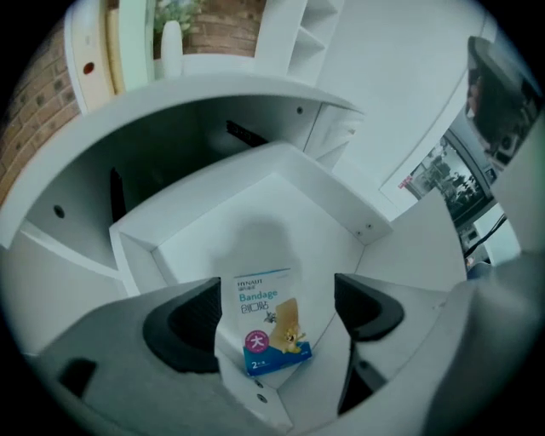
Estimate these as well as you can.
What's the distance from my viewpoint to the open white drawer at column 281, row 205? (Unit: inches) 10.1 inches.
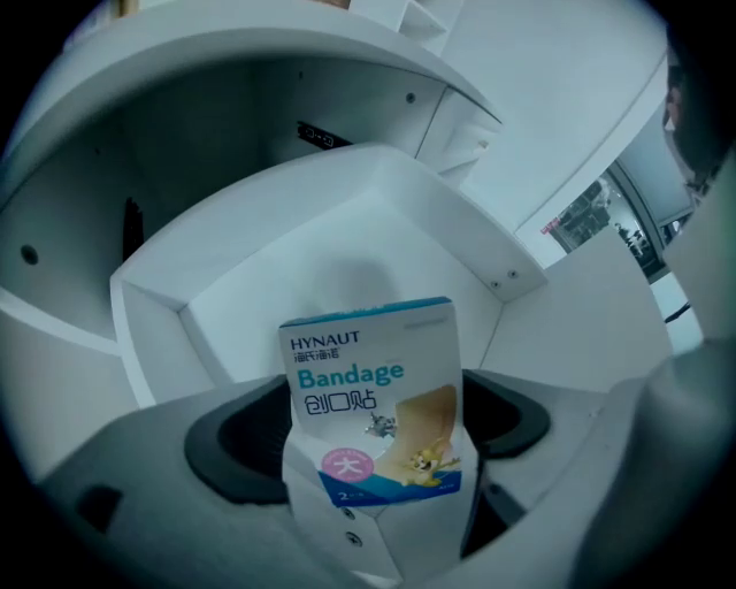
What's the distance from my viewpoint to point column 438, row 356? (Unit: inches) 3.5 inches.
